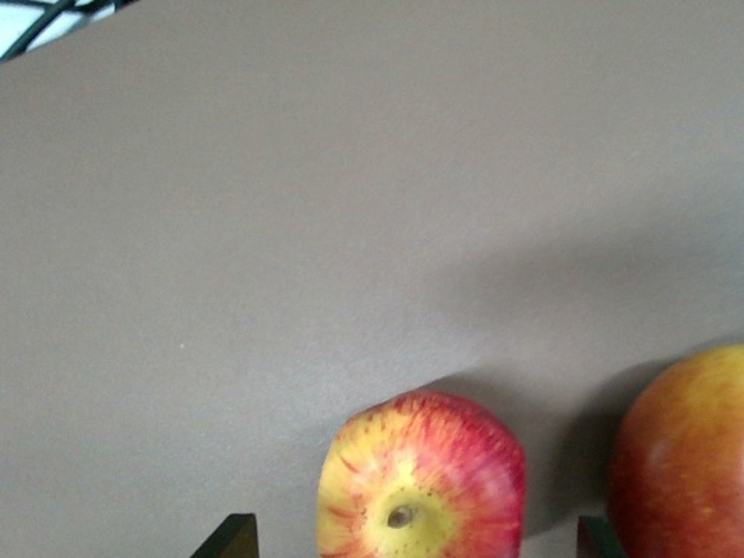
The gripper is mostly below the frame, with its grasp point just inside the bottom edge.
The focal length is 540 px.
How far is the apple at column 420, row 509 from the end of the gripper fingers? 0.7 inches
